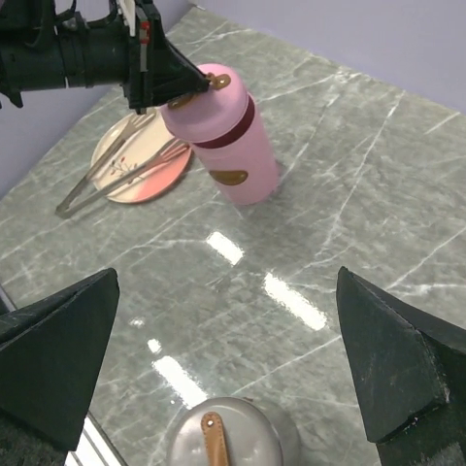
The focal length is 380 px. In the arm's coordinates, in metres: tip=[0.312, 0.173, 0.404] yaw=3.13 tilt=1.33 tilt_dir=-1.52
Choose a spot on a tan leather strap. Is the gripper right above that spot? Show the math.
Tan leather strap: pixel (213, 427)
Going straight down, the gripper lands at: (319, 372)
Offset right in the picture ≈ -0.084 m
Offset up in the picture ≈ -0.059 m
Picture right, in the arm's axes = (cos(yaw), sin(yaw)) = (cos(3.13), sin(3.13)) = (-1.000, 0.012)
Picture up, in the arm's axes = (-sin(yaw), cos(yaw)) = (-0.012, -1.000)
Move = offset right × picture right + offset up × picture up = -0.084 × (-1.000, 0.012) + (-0.059) × (-0.012, -1.000) = (0.085, 0.058) m
Target = tip + move = (0.312, 0.173) + (0.085, 0.058) = (0.397, 0.231) m
Length of the move = √(0.085² + 0.058²) = 0.103 m
Lined up (within 0.02 m)? 0.103 ≥ 0.02, so no
